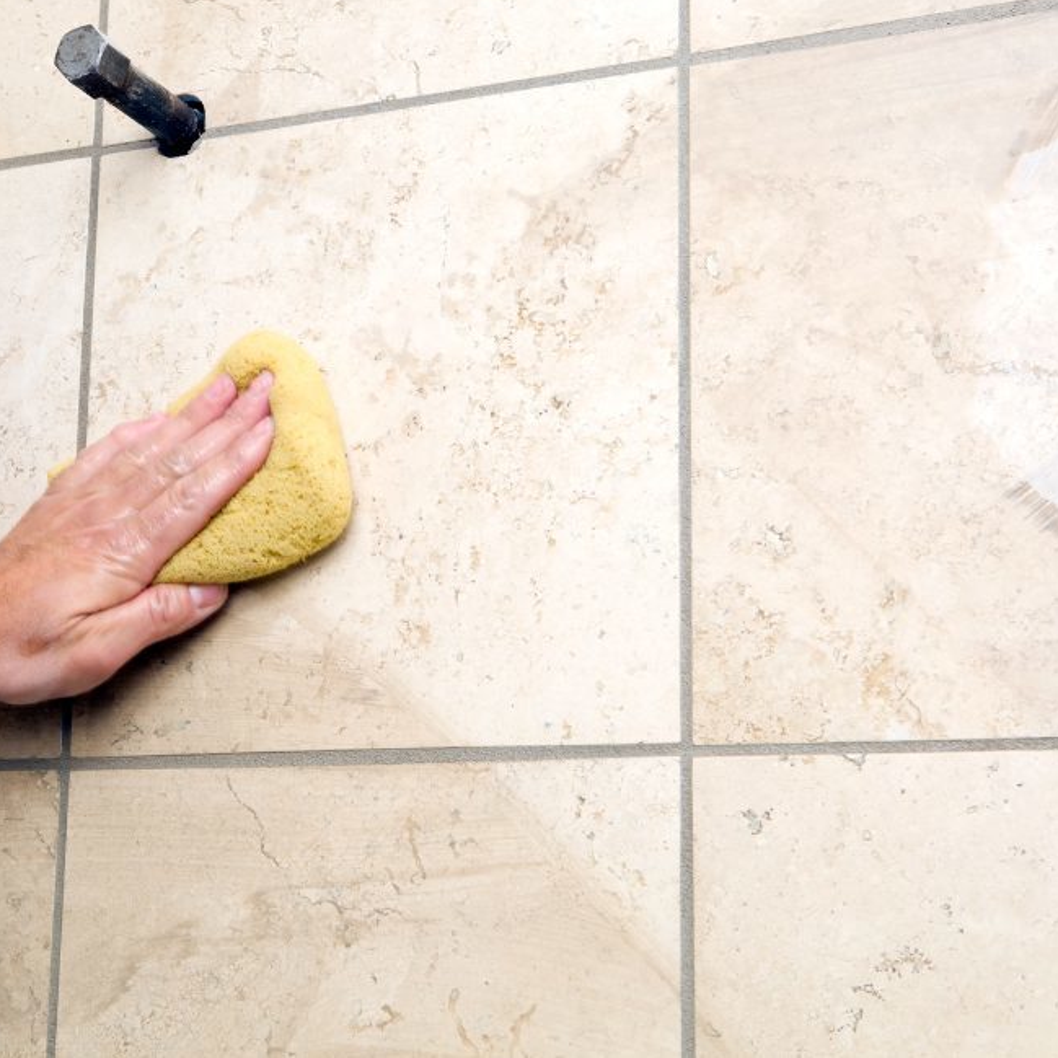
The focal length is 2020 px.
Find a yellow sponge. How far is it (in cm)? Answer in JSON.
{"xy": [284, 478], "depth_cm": 95.2}
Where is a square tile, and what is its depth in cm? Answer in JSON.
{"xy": [432, 409], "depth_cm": 97.2}
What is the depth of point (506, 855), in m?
0.925
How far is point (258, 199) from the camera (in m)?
1.023
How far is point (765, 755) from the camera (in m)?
0.901
